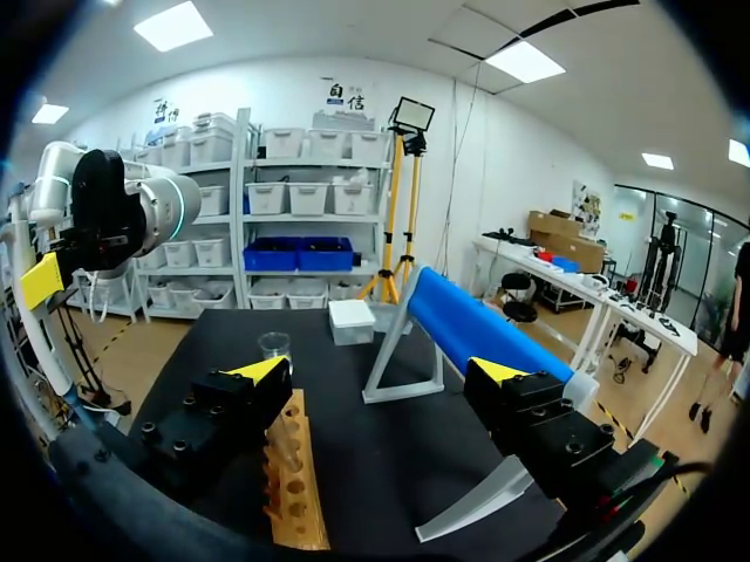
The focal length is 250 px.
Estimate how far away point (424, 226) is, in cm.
256.6
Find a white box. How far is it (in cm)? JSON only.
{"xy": [352, 317], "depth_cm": 61.0}
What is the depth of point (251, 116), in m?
1.77
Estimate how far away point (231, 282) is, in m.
1.90
